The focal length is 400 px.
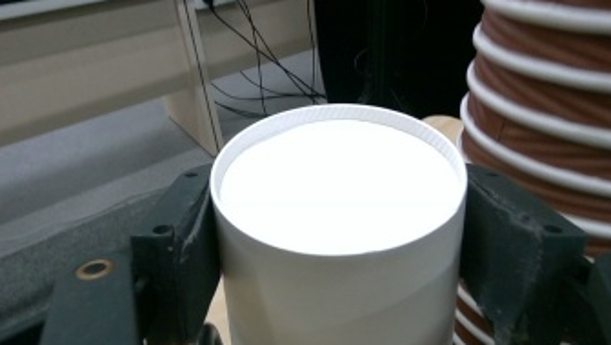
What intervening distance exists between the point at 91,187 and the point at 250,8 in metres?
0.910

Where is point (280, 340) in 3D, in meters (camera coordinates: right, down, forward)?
(-0.005, 0.035, 0.083)

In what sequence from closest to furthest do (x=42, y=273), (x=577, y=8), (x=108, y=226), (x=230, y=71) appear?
(x=577, y=8)
(x=42, y=273)
(x=108, y=226)
(x=230, y=71)

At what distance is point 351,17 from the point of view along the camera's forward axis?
1391 mm

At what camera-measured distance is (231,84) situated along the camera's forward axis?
1804 mm

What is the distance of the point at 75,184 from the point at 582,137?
1729 millimetres

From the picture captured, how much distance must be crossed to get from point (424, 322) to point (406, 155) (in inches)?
1.47

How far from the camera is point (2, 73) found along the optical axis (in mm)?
1079

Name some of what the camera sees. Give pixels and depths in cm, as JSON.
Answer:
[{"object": "top white cup", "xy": [339, 216], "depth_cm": 8.0}]

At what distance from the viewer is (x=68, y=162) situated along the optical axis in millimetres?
1665

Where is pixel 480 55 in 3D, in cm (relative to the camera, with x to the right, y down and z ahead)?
(5.8, -3.9, 13.0)

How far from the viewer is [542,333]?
76 millimetres

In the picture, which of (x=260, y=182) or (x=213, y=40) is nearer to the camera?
(x=260, y=182)

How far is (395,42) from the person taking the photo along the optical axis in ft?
4.307

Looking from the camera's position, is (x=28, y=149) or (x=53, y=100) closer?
(x=53, y=100)

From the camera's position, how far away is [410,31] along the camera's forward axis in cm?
132.0

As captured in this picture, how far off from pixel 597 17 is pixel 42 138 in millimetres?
2192

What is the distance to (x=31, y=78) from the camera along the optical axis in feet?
3.694
